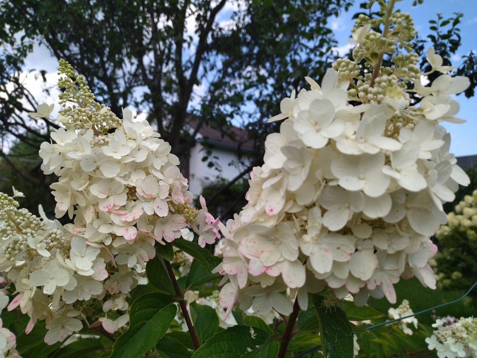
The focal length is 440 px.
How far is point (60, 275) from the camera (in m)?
0.345
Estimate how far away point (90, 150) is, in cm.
35.6
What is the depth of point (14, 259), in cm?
34.9
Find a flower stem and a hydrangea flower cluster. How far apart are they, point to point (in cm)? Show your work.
Flower stem: at (182, 304), depth ≈ 37.9 cm
Hydrangea flower cluster: at (347, 182), depth ≈ 30.4 cm
Offset in the image plane ≈ 16.3 cm
Depth offset = 37.9 − 30.4 = 7.5 cm
Straight-line distance = √(offset in the image plane² + depth offset²) = √(16.3² + 7.5²) = 17.9 cm
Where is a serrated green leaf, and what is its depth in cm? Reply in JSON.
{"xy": [196, 252], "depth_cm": 37.3}
